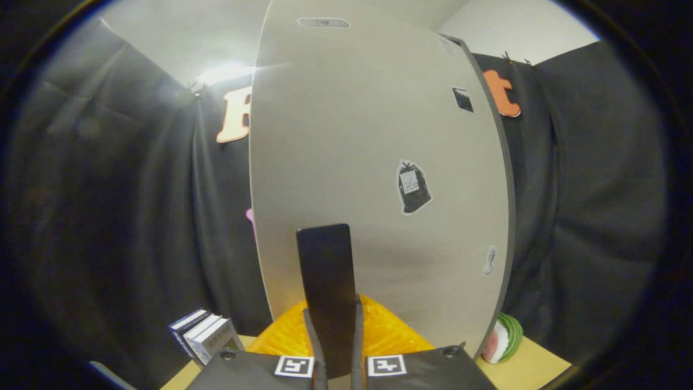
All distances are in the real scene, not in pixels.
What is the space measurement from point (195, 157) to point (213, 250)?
50.8cm

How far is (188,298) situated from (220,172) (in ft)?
2.137

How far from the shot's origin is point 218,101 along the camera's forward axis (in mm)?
920

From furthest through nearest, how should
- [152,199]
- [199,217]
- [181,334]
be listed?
[199,217], [152,199], [181,334]

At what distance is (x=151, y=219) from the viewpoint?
2.057ft

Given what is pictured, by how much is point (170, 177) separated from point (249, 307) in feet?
2.392

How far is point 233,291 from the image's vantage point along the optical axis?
0.804 meters

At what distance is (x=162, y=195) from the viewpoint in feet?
2.303

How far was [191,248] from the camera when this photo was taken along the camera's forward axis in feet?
2.615

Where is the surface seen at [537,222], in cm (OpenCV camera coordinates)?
(84.4, 12.4, 72.0)

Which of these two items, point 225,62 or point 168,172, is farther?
point 225,62

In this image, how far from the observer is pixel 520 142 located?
738mm

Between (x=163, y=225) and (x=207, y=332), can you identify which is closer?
(x=207, y=332)

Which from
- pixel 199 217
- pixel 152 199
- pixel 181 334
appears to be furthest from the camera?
pixel 199 217

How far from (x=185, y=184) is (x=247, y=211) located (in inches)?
14.46

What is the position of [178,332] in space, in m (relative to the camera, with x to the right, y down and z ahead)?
(-0.393, 0.360, 0.311)

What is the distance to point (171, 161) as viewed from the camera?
766 mm

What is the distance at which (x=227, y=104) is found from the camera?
35.32 inches

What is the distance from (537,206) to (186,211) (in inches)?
61.09

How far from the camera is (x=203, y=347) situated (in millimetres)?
307

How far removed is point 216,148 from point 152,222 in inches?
18.30

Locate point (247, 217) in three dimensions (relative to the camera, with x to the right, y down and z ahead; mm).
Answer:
(-394, 97, 829)

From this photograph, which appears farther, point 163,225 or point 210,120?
point 210,120
